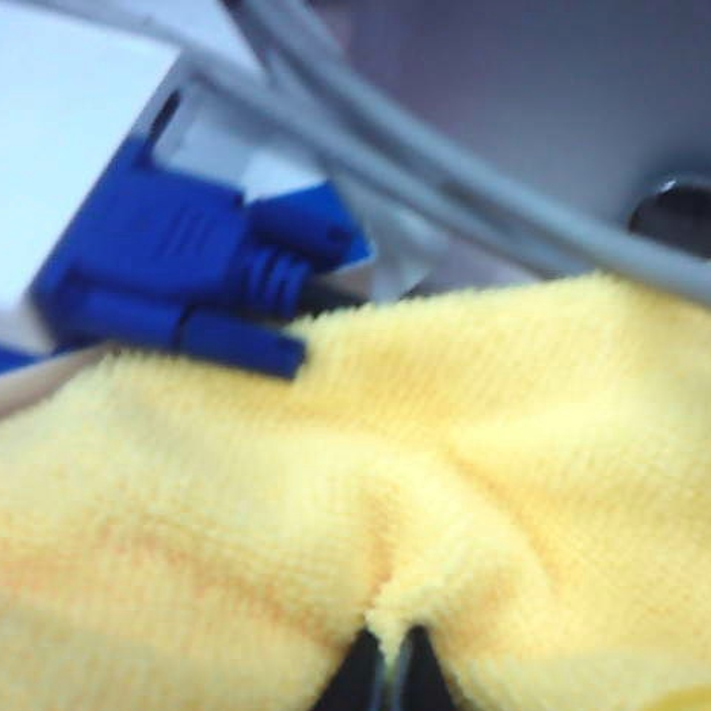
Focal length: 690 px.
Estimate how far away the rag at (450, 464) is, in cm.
9.4
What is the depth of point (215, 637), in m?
0.091
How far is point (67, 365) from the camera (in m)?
0.104
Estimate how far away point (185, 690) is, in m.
0.088
